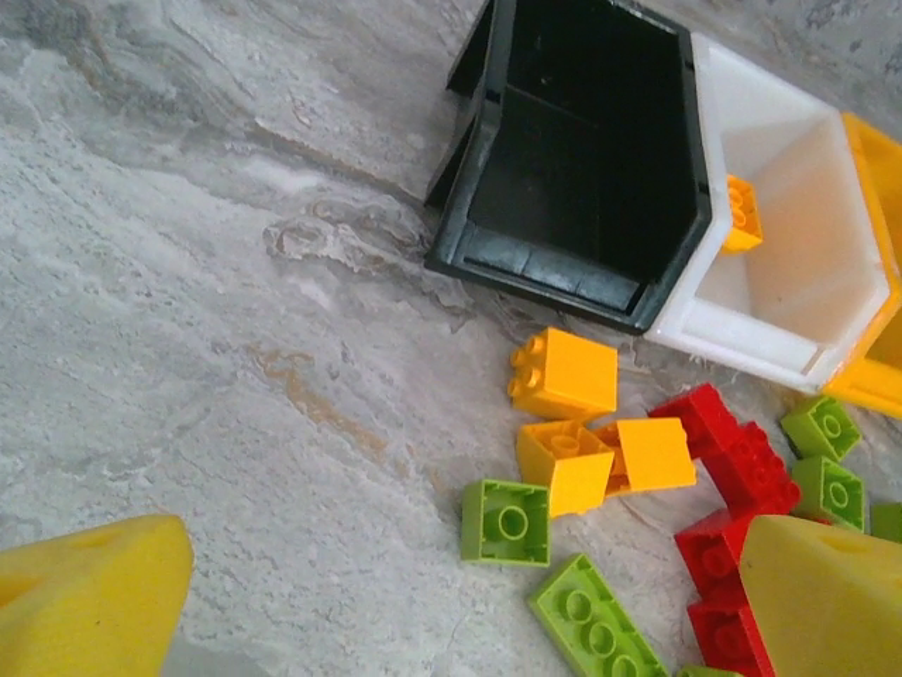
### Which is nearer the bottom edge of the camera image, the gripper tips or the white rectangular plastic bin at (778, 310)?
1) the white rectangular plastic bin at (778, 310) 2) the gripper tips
2

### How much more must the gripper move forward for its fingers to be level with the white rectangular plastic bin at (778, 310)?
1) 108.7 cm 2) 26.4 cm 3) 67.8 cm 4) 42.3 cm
2

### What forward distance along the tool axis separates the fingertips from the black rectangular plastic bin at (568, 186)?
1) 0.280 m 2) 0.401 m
1

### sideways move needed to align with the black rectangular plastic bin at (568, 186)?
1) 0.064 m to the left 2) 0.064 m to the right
2

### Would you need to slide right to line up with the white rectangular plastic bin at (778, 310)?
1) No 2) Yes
2

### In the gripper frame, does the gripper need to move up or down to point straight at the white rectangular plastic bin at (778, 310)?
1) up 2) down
2

